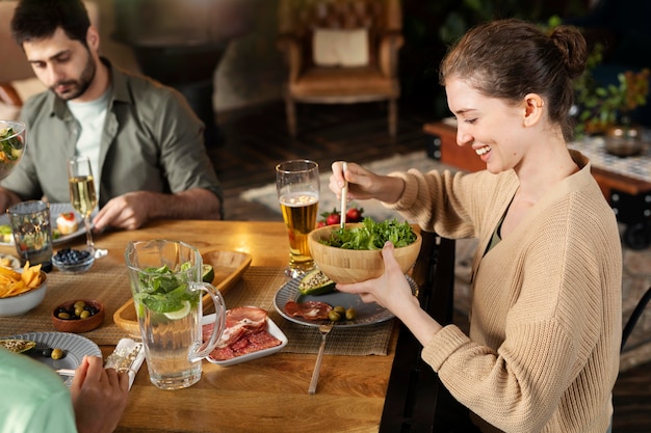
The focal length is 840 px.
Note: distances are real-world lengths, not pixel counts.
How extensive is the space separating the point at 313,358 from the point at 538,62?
61 centimetres

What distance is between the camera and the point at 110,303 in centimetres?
161

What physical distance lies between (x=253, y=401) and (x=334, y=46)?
4.47 metres

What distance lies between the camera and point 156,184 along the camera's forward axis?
2.48m

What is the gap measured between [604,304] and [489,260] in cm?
24

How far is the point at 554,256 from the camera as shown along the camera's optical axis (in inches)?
51.0

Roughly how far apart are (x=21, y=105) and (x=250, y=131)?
8.51 feet

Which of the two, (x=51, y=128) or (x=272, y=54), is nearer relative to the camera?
(x=51, y=128)

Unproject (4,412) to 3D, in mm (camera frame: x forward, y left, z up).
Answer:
(852, 325, -199)

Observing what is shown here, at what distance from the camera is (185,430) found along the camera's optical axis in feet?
3.97

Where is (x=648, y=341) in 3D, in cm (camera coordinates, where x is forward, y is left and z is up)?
(282, -108, -42)

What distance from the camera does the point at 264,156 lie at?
5070 millimetres

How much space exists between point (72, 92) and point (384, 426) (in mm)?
1536

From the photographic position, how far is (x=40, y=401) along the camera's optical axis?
2.80 ft

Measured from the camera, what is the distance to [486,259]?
1541 millimetres

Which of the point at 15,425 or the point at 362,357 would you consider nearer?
the point at 15,425

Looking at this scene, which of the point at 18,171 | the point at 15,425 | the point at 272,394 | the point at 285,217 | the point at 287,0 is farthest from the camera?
the point at 287,0

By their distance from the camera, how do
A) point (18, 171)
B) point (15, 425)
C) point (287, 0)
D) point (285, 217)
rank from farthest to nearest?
point (287, 0), point (18, 171), point (285, 217), point (15, 425)

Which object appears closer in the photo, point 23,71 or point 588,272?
point 588,272

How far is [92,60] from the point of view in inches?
92.8

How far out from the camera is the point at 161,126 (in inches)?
94.8

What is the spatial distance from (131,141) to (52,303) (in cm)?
89

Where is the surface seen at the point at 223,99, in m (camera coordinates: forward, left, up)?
(6.10, 0.74, 0.85)
